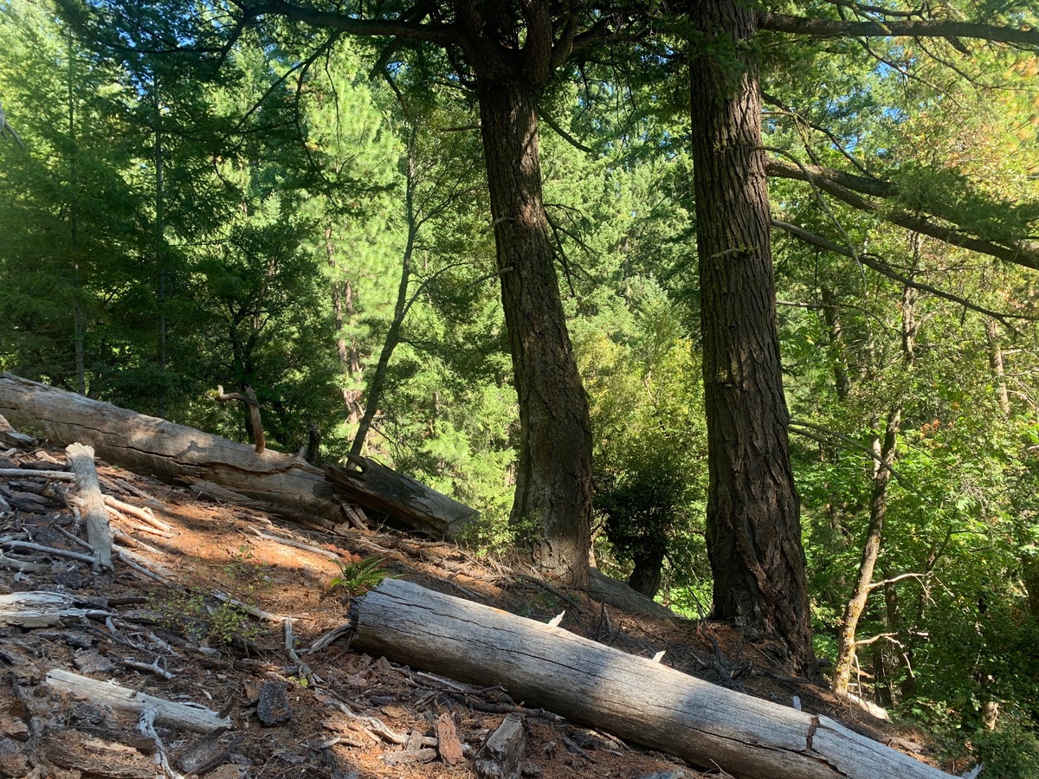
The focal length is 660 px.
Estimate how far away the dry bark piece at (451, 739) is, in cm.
268.4
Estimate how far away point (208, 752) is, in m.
2.232
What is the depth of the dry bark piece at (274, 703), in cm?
263.7
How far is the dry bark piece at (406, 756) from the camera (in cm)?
257.8
